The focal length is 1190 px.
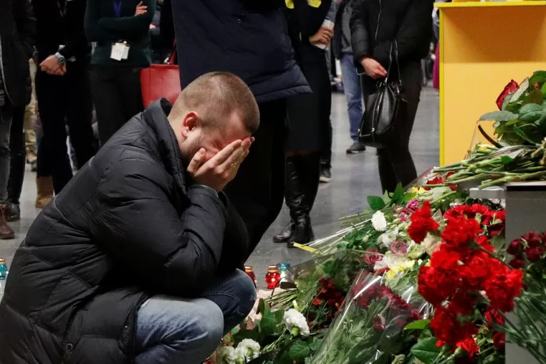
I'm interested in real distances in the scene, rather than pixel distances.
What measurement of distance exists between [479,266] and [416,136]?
32.4 feet

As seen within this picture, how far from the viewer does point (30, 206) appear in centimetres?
697

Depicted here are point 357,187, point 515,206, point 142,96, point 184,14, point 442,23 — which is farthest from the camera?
point 357,187

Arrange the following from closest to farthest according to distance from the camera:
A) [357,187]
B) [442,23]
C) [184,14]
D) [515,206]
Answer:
[515,206]
[184,14]
[442,23]
[357,187]

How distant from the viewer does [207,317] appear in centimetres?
244

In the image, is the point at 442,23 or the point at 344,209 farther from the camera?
the point at 344,209

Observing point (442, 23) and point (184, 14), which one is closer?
point (184, 14)

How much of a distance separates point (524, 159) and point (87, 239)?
2.98 ft

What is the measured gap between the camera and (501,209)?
2.40 m

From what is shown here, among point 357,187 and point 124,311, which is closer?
point 124,311

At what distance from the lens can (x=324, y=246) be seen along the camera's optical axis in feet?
10.3

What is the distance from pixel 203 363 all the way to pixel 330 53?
69.7ft

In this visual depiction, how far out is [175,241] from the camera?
2.38 m

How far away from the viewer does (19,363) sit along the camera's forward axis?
2.45 meters

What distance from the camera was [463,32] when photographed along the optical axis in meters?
5.08

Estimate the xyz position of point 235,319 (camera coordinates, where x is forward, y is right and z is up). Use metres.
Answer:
(2.65, -0.08, -0.30)

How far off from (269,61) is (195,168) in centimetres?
64

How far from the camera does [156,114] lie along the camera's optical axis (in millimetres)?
2491

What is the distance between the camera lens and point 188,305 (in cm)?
244

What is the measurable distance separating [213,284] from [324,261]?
449 millimetres

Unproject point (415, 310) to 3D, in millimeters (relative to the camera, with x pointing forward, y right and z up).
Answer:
(2353, 279, -252)

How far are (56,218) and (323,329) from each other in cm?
69

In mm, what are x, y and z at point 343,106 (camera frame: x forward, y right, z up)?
(17675, 1050, 1125)
